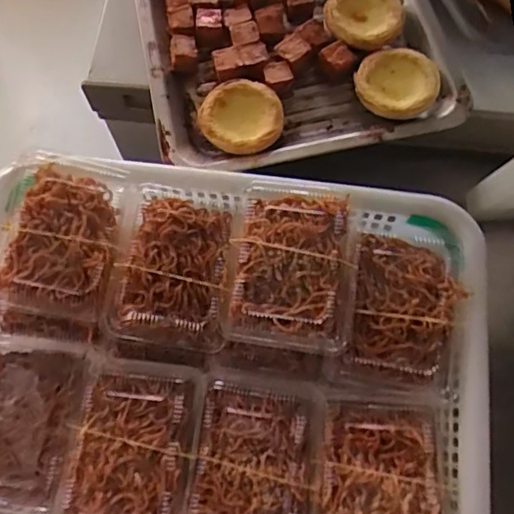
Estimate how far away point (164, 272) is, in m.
0.391
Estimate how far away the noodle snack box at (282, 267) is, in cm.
40.2
